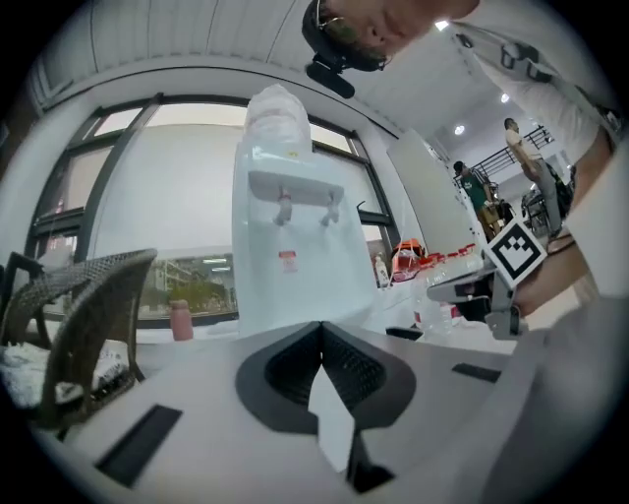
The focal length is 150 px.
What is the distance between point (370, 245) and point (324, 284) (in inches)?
50.08

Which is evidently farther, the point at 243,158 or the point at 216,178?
the point at 216,178

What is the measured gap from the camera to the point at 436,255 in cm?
78.9

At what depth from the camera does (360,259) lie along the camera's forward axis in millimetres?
346

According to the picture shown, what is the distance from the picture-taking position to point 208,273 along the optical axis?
726mm

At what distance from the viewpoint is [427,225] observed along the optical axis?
3.921ft

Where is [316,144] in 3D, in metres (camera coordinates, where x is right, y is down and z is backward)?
(-0.004, -1.096, -1.334)

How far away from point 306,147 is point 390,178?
4.633 ft

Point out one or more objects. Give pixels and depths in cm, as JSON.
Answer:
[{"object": "dispenser", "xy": [294, 265], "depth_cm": 28.1}]

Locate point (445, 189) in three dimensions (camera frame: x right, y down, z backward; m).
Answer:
(1.126, -0.538, -1.006)

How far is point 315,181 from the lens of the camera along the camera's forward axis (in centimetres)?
32.4

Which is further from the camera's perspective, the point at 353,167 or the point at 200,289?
the point at 353,167

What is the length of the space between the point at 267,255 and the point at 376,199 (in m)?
1.657

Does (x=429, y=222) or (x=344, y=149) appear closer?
(x=429, y=222)

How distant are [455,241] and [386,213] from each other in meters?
0.756

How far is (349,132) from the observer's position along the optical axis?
1898 mm

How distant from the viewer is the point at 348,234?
35.9 centimetres

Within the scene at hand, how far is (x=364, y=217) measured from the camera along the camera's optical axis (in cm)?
137.1
